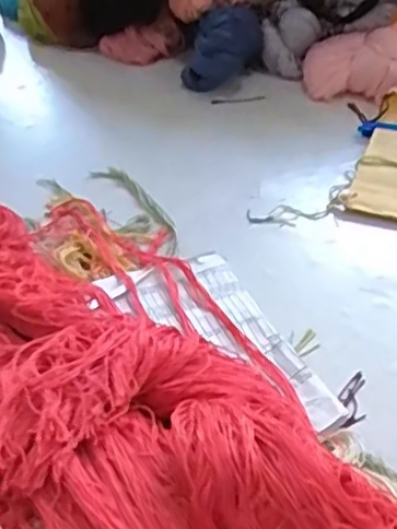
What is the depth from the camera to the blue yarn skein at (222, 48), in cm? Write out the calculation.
Edges: (216, 6), (216, 88)
Actual size across the view: about 9.8 cm
Size in pixels = 88 - 6 = 82 px
Focal length: about 670 px
Depth = focal length * actual size / size in pixels = 670 * 9.8 / 82 = 80.1 cm
